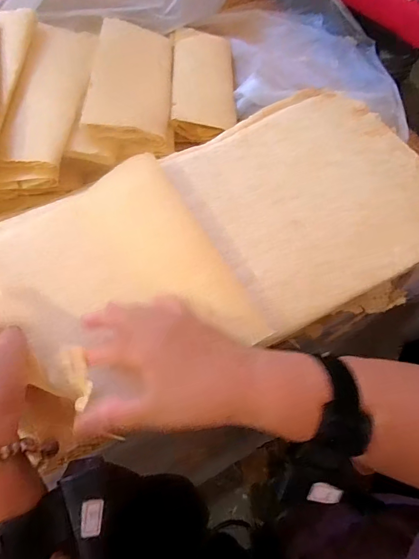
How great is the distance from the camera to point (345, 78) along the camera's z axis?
0.650 metres

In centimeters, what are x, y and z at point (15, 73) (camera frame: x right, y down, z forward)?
(-26.7, -28.3, 52.2)

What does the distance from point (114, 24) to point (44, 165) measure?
0.985ft

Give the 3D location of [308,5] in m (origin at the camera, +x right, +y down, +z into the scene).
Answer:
(0.200, -0.553, 0.766)

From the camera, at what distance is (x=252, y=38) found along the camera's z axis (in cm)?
71.9

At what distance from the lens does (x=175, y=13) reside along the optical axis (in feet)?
2.241

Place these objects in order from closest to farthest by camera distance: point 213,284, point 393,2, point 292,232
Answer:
point 213,284 < point 292,232 < point 393,2

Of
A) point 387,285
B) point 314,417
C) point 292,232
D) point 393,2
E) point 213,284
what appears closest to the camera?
point 314,417

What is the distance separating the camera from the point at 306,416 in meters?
0.269

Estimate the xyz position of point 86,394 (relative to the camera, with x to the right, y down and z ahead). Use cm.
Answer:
(-9.7, 9.0, 29.9)

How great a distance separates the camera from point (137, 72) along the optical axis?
22.76 inches

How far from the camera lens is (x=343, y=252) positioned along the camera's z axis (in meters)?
0.428

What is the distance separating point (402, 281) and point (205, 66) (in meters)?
0.462

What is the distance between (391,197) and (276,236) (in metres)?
0.148

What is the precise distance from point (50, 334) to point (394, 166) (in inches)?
17.37

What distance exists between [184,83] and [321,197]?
309mm

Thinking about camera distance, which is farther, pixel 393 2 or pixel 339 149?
pixel 393 2

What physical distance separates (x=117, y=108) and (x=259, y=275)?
0.319 meters

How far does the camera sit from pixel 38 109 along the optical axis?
1.684 ft

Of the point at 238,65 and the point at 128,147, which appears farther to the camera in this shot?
the point at 238,65

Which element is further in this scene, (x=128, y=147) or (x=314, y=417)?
(x=128, y=147)

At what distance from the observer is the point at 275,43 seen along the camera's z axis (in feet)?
2.333

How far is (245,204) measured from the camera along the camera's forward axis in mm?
461
